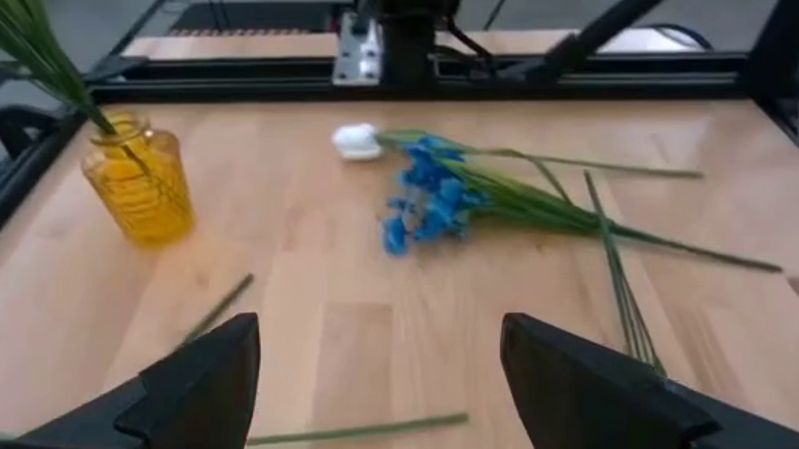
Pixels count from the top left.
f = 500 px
<question>Which side of the yellow vase located at column 137, row 178 needs a block so the blue sprig located at column 425, row 207 can't slide sideways into it, left or right, from the camera's view?</question>
<answer>right</answer>
<question>Does the yellow vase located at column 137, row 178 fall inside the left half of the frame?</question>
<answer>yes</answer>
